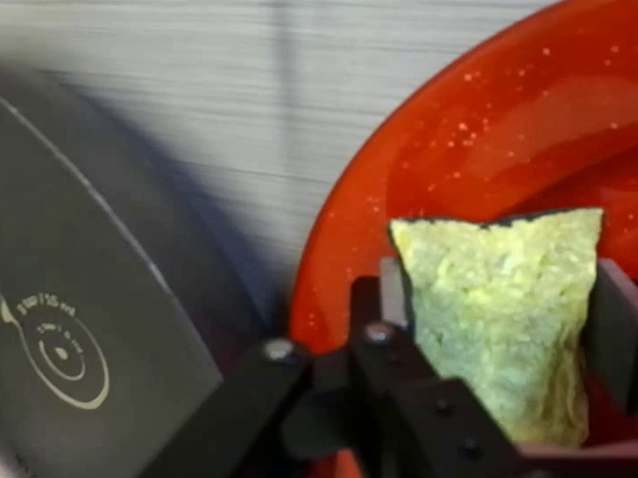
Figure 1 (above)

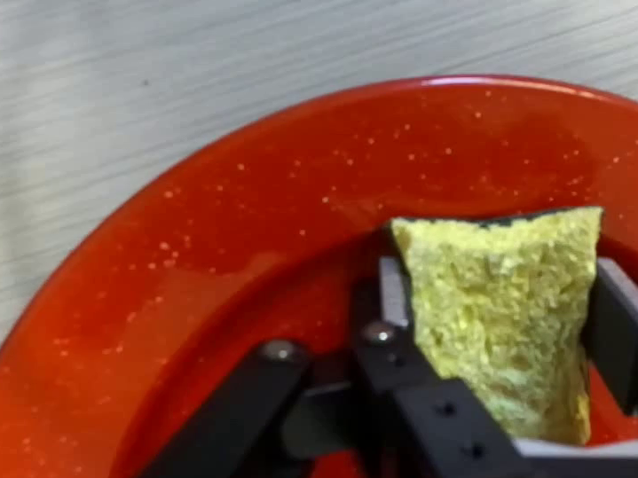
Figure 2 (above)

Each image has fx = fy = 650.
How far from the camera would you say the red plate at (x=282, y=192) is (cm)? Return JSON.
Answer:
{"result_cm": 15.1}
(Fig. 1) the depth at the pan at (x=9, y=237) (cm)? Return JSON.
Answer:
{"result_cm": 30.4}
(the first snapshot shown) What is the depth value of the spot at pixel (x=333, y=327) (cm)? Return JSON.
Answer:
{"result_cm": 18.1}
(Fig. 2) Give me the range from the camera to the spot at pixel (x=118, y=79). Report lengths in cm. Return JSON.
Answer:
{"result_cm": 16.8}
